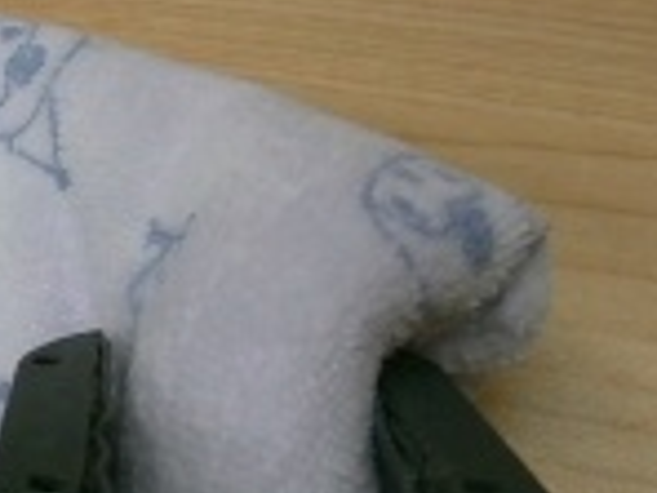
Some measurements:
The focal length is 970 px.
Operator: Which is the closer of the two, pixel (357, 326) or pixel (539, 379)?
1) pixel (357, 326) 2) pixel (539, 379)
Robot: 1
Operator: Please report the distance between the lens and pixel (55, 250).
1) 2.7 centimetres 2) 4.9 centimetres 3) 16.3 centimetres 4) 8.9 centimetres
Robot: 4
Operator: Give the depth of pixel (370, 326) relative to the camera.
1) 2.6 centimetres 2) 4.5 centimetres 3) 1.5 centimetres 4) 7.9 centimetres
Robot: 4
